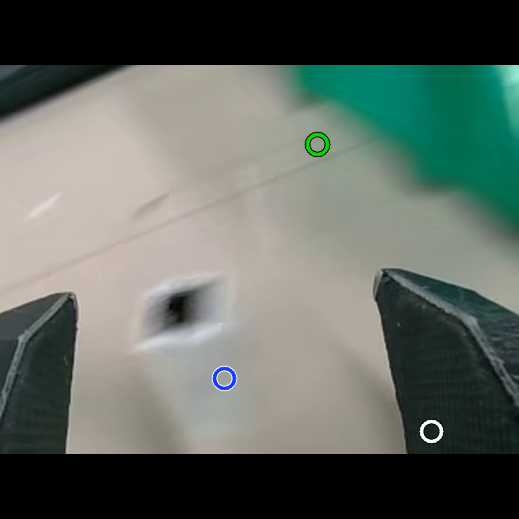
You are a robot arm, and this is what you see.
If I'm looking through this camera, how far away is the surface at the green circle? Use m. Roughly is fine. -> 0.23 m
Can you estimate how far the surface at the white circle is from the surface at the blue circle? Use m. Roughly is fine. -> 0.06 m
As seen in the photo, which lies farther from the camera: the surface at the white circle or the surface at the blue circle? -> the surface at the blue circle
